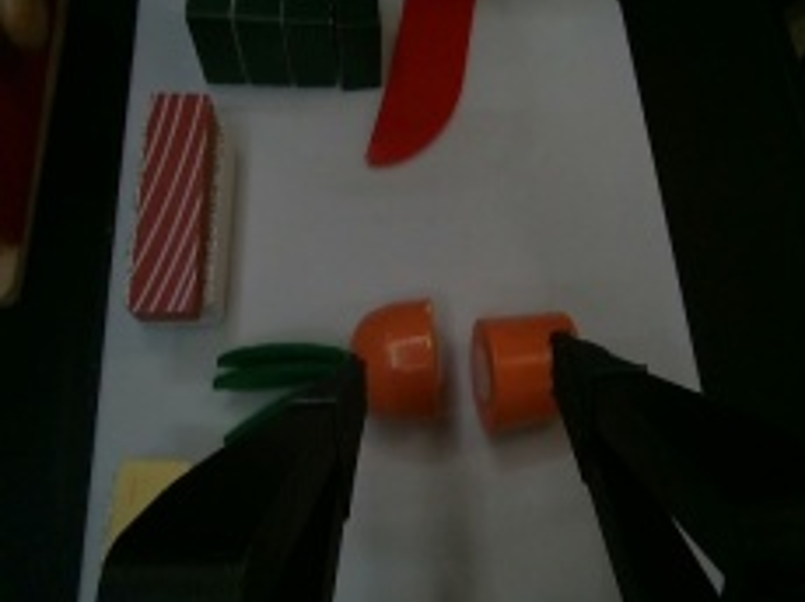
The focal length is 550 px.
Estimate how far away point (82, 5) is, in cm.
28.2
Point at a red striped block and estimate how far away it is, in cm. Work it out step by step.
Location: (176, 194)
Opposite edges: (137, 204), (210, 211)
Span in the image = √((210 − 137)² + (211 − 204)²) = 73 px
Real span ≈ 2.8 cm
Depth = focal length × real span ÷ span in the image = 550 × 2.8 ÷ 73 = 21.1 cm
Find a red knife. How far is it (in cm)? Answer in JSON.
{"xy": [425, 85], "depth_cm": 29.2}
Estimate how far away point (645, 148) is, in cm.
29.9
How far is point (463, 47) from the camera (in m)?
0.302
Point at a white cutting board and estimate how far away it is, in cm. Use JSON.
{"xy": [477, 586], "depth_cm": 22.8}
